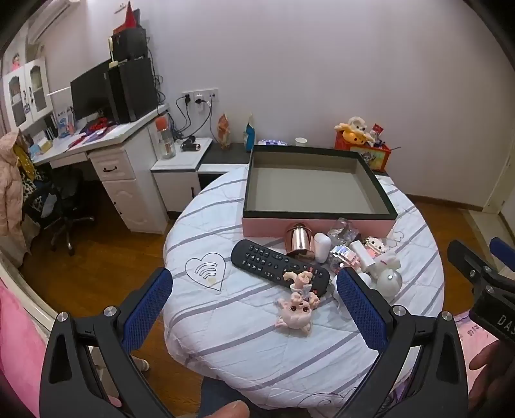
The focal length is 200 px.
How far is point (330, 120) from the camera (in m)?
1.130
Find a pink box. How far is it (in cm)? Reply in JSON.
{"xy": [313, 187], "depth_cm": 43.0}
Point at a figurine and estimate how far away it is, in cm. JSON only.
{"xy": [295, 311], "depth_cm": 21.9}
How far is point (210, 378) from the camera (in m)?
0.301
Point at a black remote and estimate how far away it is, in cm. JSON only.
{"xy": [249, 256], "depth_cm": 29.5}
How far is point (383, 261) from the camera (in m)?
0.246
